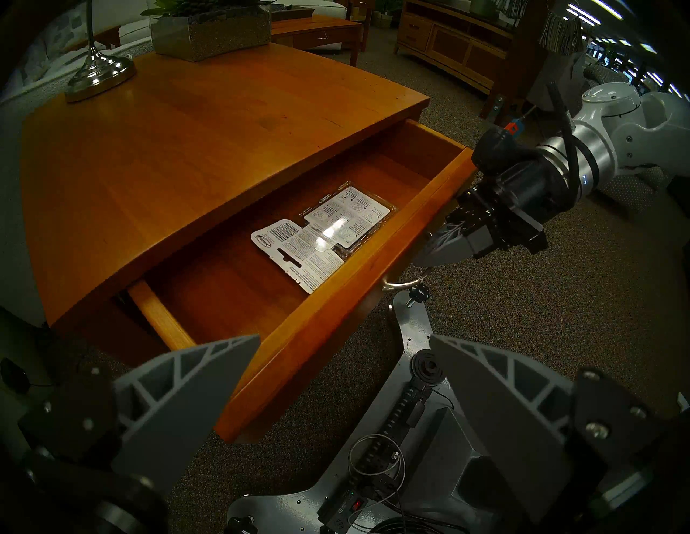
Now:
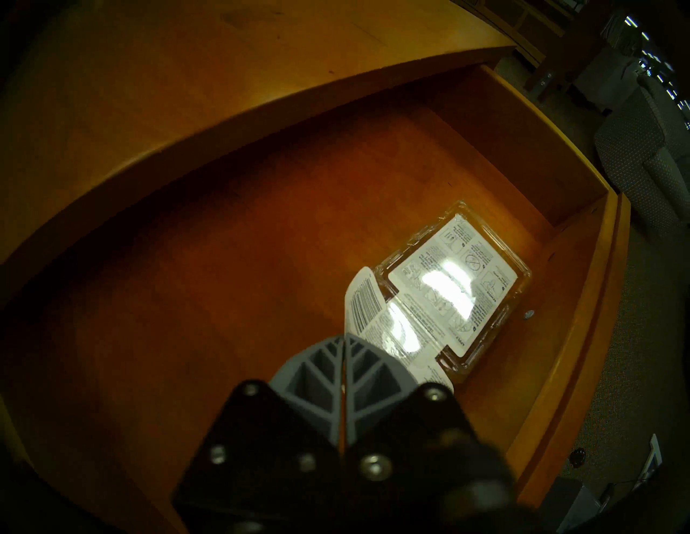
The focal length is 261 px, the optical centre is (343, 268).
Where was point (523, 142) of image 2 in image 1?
[443, 160]
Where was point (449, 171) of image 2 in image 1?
[399, 189]
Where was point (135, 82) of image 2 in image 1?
[232, 158]
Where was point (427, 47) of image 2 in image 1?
[364, 122]
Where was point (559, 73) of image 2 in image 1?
[509, 94]
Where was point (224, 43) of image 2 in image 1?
[266, 138]
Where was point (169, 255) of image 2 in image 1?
[241, 252]
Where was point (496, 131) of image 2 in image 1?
[426, 158]
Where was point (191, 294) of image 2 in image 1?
[258, 269]
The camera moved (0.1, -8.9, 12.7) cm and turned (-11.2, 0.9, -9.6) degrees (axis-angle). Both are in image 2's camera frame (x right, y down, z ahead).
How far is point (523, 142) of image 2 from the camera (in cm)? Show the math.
Same point in image 1: (443, 160)
Lens distortion: too large to triangulate
Estimated depth ≈ 24.4 cm
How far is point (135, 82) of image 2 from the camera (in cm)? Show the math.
Same point in image 1: (232, 158)
Lens distortion: too large to triangulate
Estimated depth ≈ 9.1 cm
